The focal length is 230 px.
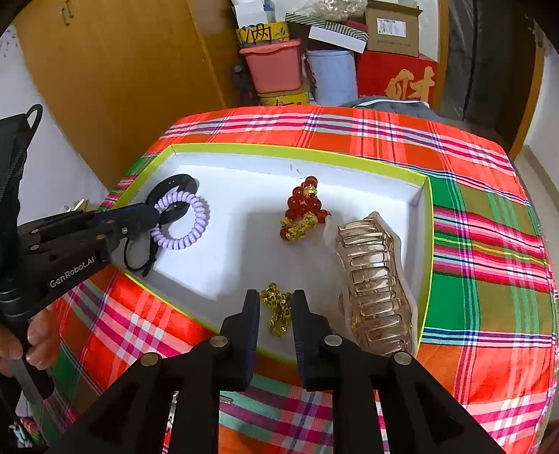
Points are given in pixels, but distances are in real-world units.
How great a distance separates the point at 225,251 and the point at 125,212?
0.088m

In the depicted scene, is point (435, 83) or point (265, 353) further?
point (435, 83)

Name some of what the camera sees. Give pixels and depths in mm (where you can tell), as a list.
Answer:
- gold chain [276, 306]
- shallow white tray [419, 199]: 160 mm

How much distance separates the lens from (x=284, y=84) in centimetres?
76.1

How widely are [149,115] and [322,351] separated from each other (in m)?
0.849

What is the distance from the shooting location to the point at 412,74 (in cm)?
71.1

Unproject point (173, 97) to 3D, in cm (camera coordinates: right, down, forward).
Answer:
(-33.2, -42.0, 58.4)

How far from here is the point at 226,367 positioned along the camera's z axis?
2.55 inches

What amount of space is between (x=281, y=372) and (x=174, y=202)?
0.552 feet

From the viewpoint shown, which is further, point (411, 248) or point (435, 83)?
point (435, 83)

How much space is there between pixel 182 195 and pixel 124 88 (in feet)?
2.285

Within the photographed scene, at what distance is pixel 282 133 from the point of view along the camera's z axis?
26.9 cm

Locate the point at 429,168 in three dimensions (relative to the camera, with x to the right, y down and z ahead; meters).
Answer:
(0.158, -0.063, 0.197)

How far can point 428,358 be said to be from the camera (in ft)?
0.337

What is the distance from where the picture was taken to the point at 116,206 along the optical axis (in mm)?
198

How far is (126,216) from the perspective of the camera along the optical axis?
146mm

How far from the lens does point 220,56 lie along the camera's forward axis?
553 millimetres

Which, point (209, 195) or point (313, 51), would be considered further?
point (313, 51)
